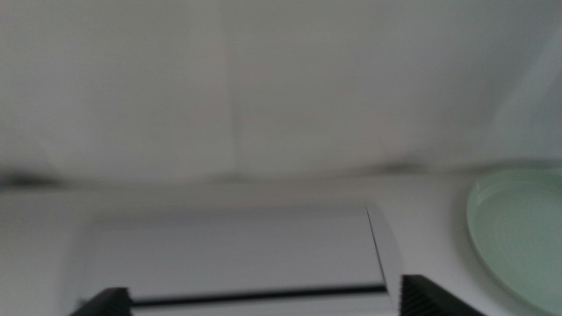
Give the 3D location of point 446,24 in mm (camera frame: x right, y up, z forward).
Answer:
(130, 110, 322)

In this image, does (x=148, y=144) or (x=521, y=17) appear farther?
(x=148, y=144)

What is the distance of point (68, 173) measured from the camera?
0.46m

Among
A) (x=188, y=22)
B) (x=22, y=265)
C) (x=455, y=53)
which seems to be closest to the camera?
(x=188, y=22)

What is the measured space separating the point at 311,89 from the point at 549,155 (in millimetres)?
336

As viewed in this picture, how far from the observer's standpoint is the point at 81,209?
1.609 feet

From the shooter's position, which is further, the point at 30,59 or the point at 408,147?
the point at 408,147

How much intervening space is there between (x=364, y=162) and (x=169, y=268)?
10.03 inches

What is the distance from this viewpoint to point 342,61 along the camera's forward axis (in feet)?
1.13

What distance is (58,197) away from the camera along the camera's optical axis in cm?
50.3

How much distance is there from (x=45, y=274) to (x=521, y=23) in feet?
1.76

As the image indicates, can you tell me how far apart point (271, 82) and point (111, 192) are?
0.900ft

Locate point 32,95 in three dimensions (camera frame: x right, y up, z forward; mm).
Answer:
(-223, 57, 351)

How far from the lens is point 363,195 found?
1.616 ft

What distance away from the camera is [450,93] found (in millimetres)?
390

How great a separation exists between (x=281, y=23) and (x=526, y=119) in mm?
299

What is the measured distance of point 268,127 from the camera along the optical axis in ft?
1.34

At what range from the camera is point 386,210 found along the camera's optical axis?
0.48 meters

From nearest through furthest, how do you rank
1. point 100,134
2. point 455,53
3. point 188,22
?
point 188,22 → point 455,53 → point 100,134

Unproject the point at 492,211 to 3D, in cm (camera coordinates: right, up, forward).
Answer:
(24.7, -6.2, 47.7)

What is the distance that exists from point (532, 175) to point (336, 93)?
11.72 inches

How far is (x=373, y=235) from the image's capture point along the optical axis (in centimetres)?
46.1

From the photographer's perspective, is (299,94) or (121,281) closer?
(299,94)
